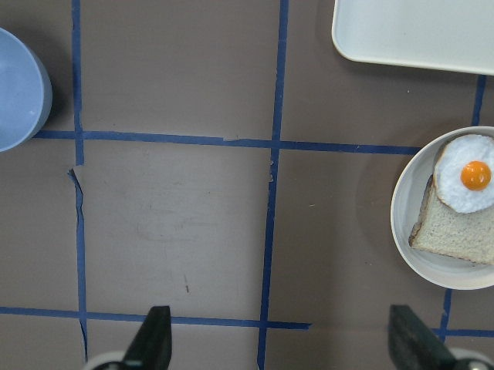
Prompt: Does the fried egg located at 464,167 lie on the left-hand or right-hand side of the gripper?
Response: right

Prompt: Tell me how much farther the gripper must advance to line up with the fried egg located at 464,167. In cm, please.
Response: 26 cm

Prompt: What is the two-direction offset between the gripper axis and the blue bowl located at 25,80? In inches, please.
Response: left 11 in; up 6 in

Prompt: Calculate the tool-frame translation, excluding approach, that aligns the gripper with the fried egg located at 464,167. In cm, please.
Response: right 23 cm; up 5 cm

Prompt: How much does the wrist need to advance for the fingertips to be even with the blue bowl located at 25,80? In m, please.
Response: 0.27 m

